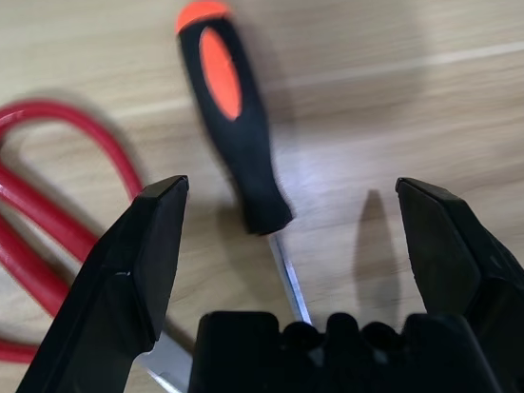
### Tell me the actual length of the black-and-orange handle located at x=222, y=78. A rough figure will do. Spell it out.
Three inches.

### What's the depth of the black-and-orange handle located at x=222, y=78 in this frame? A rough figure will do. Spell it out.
Five inches.

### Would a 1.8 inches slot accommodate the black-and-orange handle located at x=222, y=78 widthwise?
Yes.

